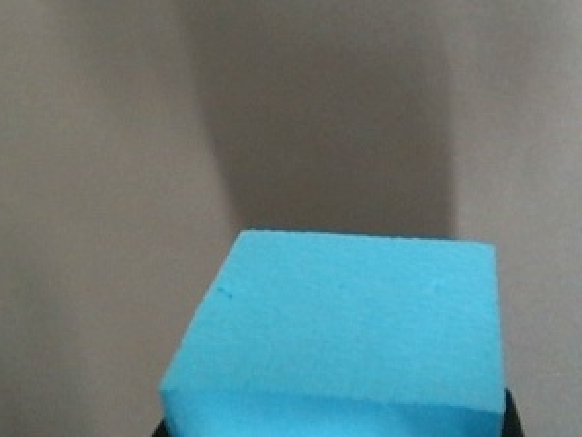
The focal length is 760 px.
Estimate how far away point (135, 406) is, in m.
0.264
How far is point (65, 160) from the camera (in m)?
0.243
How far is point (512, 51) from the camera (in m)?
0.205
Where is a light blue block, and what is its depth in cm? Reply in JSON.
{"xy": [334, 381], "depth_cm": 12.5}
